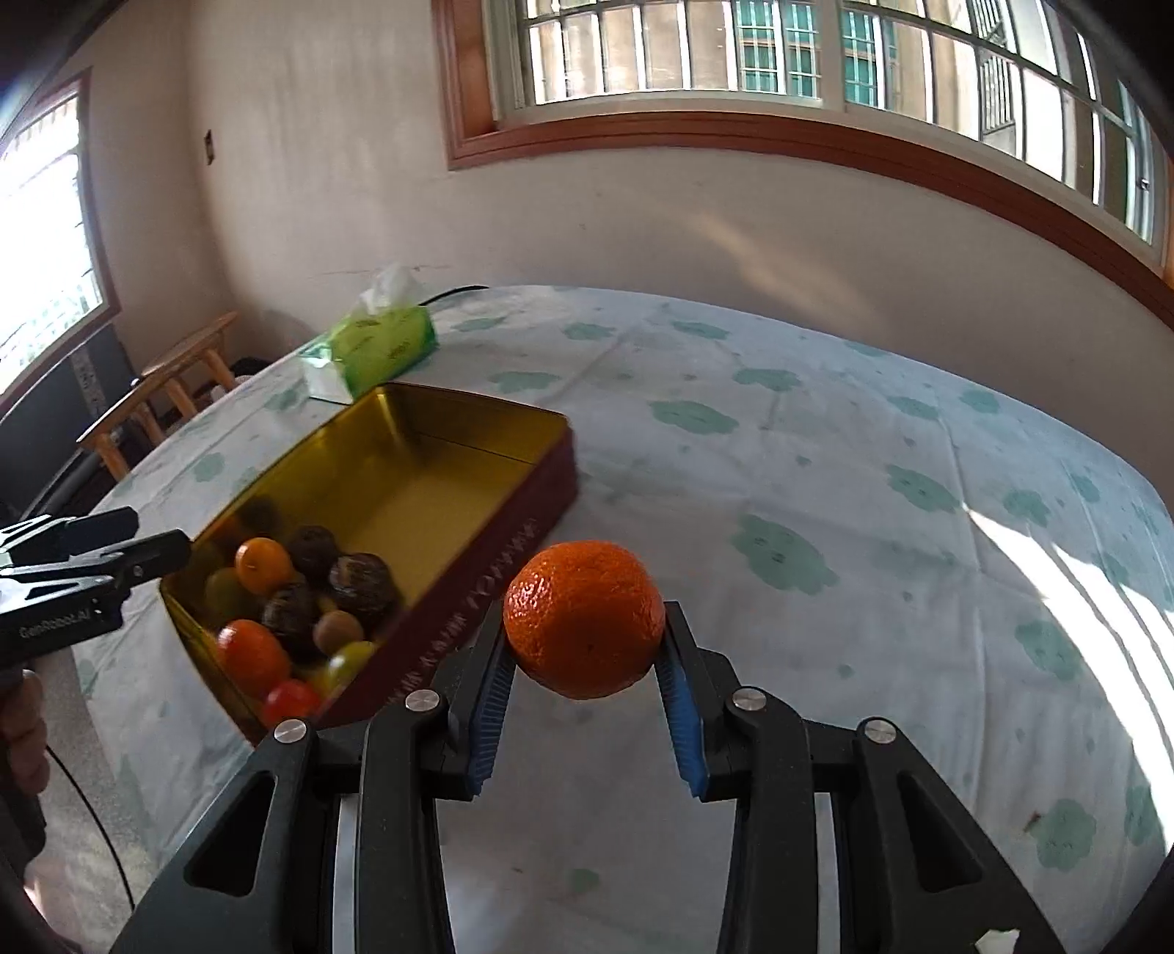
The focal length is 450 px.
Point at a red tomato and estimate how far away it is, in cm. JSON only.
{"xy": [291, 700], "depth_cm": 15.7}
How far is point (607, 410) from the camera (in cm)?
35.0
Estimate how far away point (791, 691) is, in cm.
17.6
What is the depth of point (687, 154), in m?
0.56
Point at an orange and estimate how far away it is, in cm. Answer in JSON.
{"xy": [585, 610], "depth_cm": 9.6}
